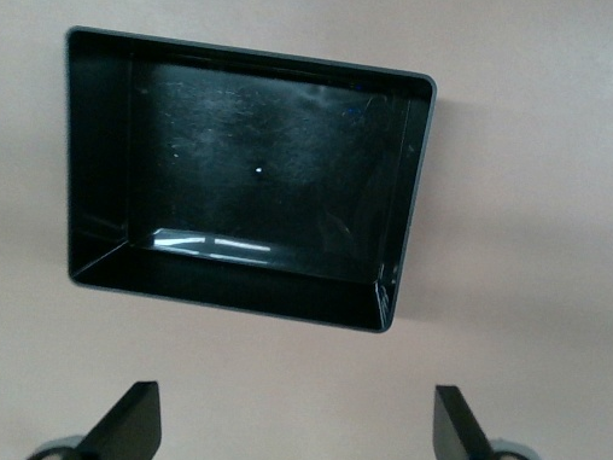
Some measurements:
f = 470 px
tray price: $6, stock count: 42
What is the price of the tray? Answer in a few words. It is $6.
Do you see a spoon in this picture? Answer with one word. No
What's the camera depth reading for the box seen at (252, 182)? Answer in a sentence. In this image, the depth of the box seen at (252, 182) is roughly 524 millimetres.
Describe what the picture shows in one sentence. An empty black rectangular plastic tray sits on a plain beige surface, with two dark gripper fingers visible at the bottom edge.
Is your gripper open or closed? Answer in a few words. It is open.
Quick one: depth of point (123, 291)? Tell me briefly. The image puts point (123, 291) at a depth of 463 millimetres.
